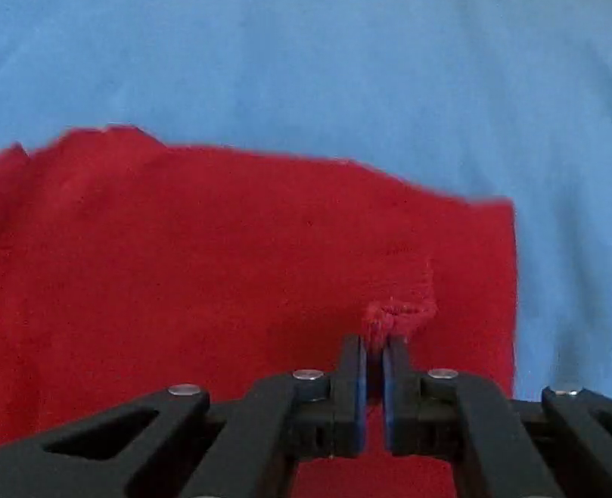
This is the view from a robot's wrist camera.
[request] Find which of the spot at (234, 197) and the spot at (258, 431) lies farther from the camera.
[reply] the spot at (234, 197)
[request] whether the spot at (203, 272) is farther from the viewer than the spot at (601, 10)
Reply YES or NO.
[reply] NO
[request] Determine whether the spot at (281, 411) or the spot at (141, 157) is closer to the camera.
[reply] the spot at (281, 411)
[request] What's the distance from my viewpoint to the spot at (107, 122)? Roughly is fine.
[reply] 304mm
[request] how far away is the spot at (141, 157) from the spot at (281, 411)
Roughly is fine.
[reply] 186mm
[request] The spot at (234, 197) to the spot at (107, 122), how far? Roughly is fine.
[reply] 127mm
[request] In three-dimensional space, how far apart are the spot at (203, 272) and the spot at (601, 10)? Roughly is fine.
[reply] 346mm
